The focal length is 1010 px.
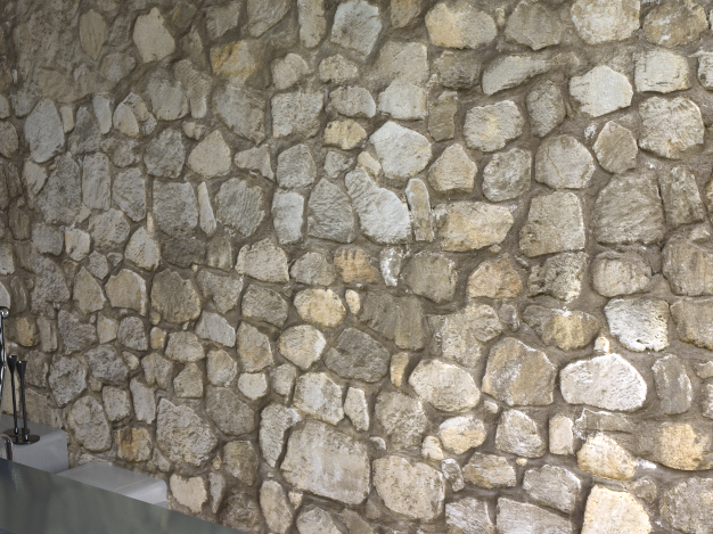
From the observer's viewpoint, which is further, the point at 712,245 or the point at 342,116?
the point at 342,116

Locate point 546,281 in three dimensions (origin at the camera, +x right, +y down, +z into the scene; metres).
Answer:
(0.46, 0.04, 2.47)

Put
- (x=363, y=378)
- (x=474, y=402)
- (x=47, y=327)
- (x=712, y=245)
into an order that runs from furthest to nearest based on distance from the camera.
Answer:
(x=47, y=327) > (x=363, y=378) > (x=474, y=402) > (x=712, y=245)

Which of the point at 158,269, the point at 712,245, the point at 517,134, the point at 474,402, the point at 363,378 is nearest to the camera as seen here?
the point at 712,245

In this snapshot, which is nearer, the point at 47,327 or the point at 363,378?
the point at 363,378

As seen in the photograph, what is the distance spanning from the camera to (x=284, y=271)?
2978 mm

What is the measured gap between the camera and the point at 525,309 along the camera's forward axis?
8.22ft

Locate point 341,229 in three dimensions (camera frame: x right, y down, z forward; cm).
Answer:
(-4, -11, 283)

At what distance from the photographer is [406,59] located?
261cm

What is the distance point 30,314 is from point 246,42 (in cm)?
148

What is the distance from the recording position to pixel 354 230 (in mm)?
2809

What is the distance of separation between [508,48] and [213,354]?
138 centimetres

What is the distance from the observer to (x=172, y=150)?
3203mm

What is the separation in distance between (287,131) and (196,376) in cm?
89

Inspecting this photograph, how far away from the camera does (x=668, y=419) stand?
91.3 inches

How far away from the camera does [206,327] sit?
320cm

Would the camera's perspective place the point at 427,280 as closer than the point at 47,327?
Yes

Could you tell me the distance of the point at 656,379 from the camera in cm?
233

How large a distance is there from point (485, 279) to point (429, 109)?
1.51 ft

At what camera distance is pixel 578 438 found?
2.47 m

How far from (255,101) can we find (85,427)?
4.76 ft

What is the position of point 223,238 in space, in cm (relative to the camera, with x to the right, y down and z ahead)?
(-41, -9, 312)

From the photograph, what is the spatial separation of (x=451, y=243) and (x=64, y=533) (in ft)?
3.87
